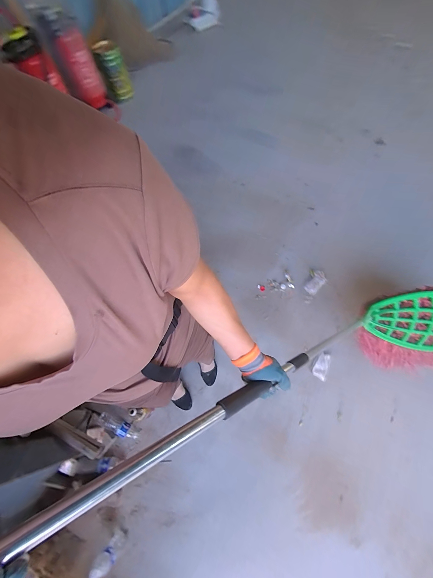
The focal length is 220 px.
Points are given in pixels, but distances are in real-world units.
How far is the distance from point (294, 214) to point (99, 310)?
187.2 cm

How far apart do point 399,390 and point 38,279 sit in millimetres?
1717

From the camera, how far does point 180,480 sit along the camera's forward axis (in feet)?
3.60

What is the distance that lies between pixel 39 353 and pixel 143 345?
0.10 meters

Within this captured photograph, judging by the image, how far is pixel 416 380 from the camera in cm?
132.6

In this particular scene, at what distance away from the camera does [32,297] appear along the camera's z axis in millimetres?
170

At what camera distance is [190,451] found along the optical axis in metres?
1.17

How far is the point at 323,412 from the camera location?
1.22 m

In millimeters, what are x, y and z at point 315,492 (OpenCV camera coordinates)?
(459, 946, 1045)

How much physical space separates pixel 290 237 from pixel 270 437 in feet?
4.47

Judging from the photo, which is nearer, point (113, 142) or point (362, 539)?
point (113, 142)

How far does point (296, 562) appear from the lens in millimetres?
959

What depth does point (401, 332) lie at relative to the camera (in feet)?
3.54

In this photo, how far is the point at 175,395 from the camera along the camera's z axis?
120.7 cm

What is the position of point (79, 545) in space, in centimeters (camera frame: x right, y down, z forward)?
(-59.9, 111.9, 98.1)

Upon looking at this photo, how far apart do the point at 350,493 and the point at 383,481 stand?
189 millimetres

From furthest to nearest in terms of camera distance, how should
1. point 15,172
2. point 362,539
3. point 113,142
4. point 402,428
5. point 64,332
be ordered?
point 402,428 → point 362,539 → point 64,332 → point 113,142 → point 15,172

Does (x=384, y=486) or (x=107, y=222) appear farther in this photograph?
(x=384, y=486)

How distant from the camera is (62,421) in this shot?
3.609ft

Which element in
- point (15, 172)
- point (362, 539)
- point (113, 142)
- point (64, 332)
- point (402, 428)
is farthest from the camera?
point (402, 428)

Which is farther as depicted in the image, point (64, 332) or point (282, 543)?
point (282, 543)

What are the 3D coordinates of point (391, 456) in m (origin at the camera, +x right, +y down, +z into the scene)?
(0.874, 0.839, 1.125)

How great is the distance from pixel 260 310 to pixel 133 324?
4.446 feet
